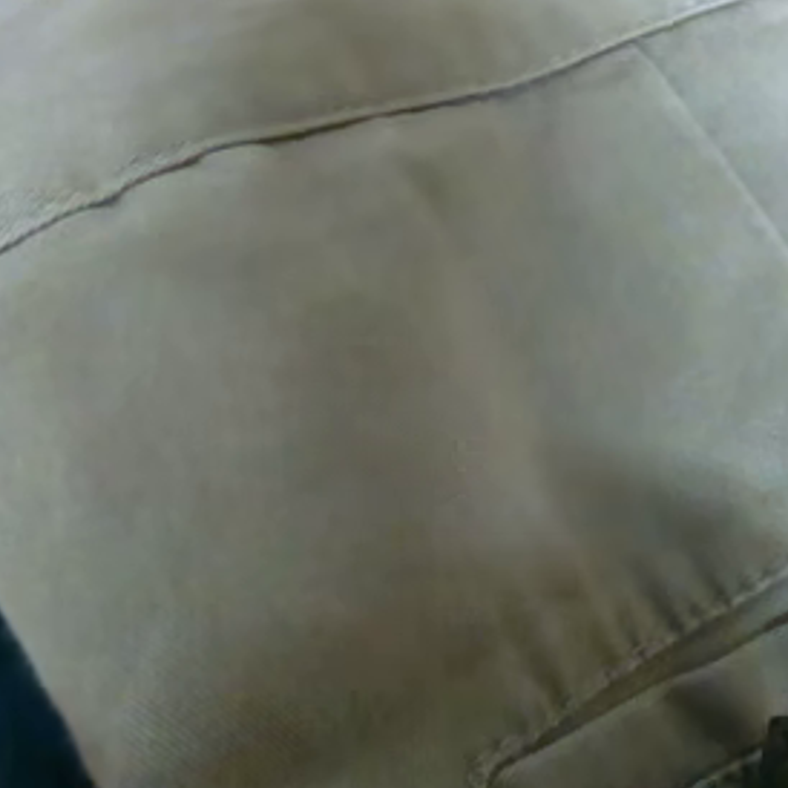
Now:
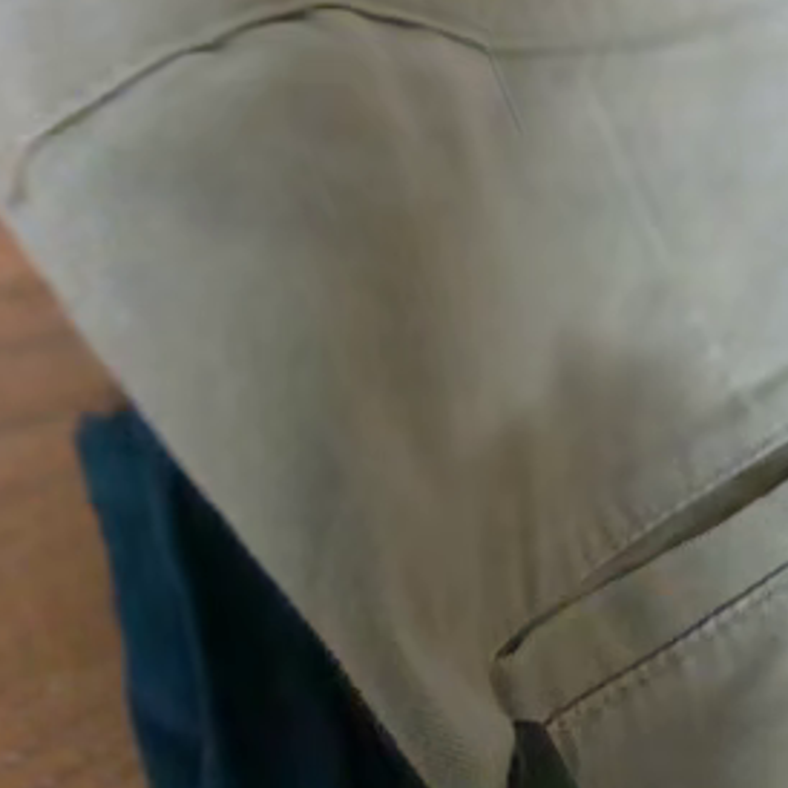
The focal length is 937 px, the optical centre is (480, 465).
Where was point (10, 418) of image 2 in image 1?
out of view
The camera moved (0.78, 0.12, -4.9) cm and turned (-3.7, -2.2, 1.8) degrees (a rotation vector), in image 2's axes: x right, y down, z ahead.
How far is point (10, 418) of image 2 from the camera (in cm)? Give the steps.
Match in image 1: out of view, so can't triangulate
Depth by eye ≈ 18.2 cm
